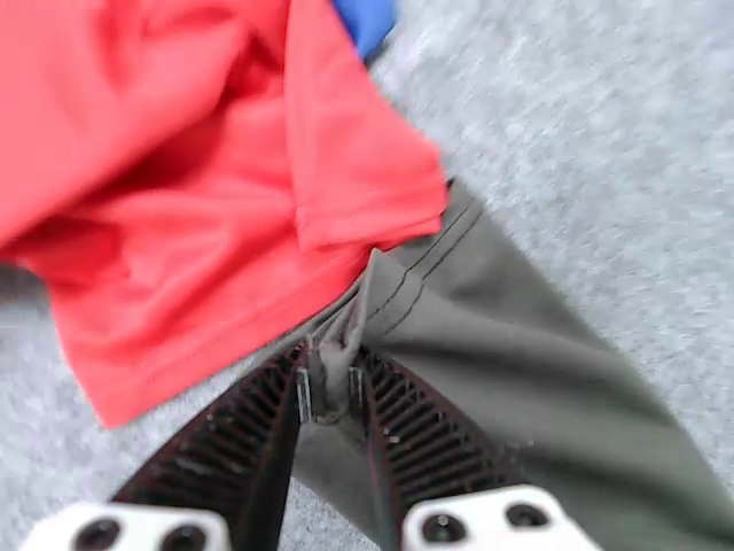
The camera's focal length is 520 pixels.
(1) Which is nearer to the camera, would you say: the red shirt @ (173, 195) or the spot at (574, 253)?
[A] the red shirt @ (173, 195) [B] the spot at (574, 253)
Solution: [A]
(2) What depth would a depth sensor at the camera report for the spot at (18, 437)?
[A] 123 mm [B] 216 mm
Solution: [B]
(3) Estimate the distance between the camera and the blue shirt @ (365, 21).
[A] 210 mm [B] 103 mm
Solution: [A]
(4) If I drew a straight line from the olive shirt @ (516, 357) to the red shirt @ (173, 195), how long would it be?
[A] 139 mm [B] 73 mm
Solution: [A]
